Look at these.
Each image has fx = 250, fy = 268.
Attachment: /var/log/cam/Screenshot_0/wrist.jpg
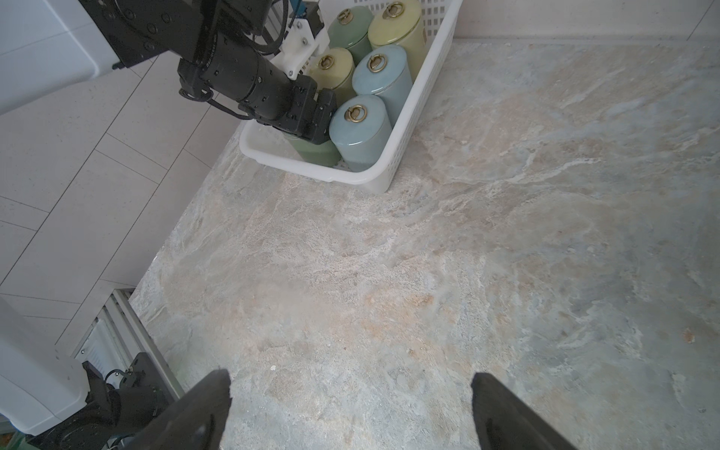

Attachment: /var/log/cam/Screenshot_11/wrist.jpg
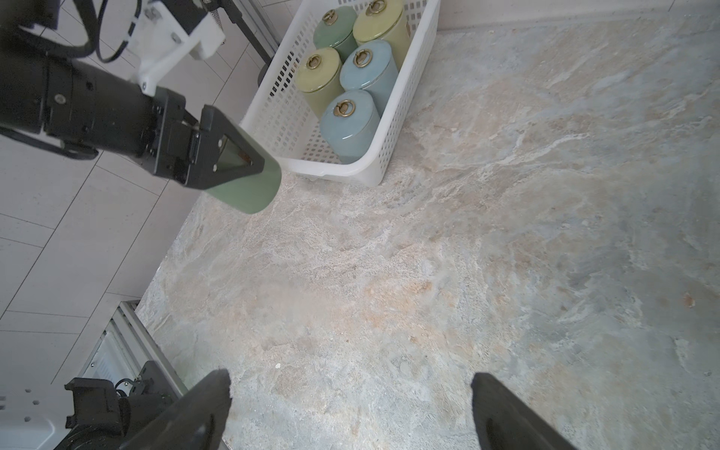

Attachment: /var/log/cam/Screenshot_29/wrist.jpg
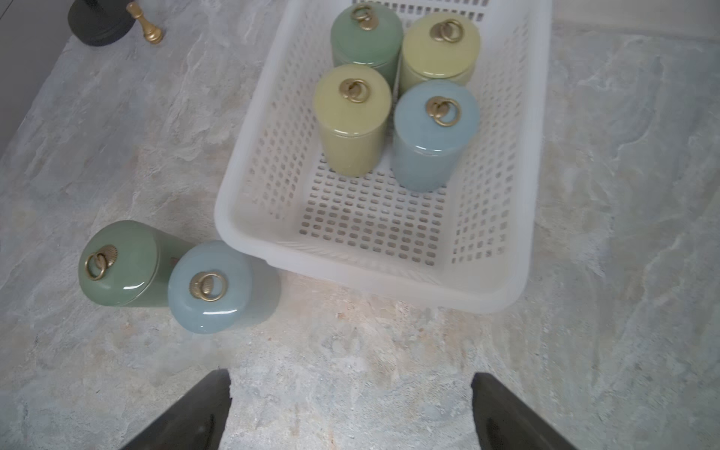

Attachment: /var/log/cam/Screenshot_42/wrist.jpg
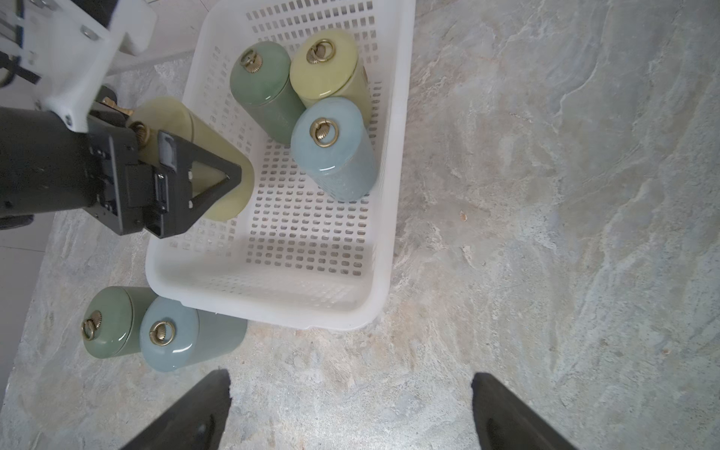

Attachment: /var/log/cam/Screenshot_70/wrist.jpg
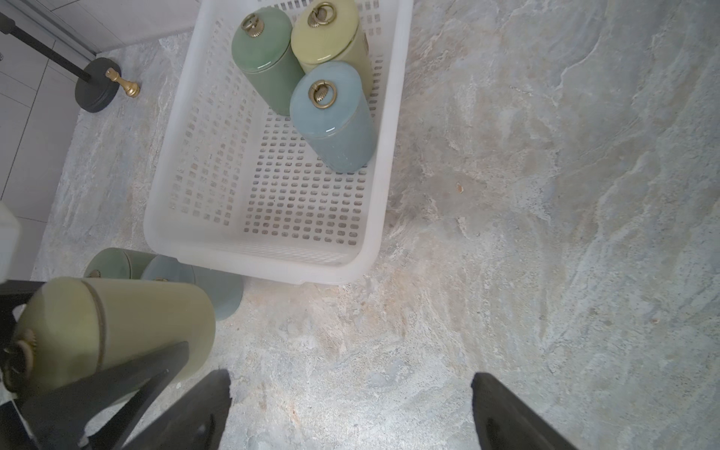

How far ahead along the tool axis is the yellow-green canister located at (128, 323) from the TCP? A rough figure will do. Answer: 0.05 meters
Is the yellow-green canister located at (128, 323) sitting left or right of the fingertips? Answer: left
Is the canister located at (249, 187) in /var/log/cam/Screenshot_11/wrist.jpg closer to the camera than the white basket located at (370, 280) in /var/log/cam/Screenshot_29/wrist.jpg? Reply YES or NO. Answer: NO
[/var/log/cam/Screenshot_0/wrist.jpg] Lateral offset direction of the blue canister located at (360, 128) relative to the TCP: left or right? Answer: right
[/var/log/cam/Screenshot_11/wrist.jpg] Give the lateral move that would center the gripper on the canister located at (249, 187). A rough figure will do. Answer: 0.12 meters left
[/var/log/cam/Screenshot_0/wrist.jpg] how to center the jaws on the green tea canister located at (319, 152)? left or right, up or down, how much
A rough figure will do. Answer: 0.05 meters left / 0.02 meters up
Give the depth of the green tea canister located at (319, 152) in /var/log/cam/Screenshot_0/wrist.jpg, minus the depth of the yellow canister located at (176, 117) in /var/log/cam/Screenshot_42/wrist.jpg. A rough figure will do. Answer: 0.21 meters
